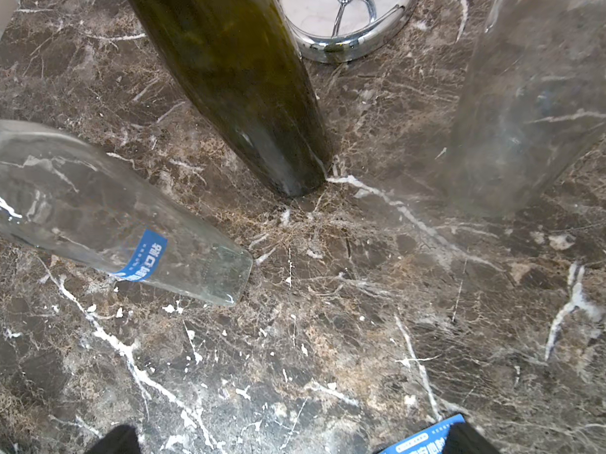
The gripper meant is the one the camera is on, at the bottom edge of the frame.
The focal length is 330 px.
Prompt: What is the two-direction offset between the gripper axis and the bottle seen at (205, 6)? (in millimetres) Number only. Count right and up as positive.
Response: -40, 113

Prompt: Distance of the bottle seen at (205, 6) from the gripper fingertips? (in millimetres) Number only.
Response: 166

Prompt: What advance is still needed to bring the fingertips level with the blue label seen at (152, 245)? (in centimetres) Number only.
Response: 12

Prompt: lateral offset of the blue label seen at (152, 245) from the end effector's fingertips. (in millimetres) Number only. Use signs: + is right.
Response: -86

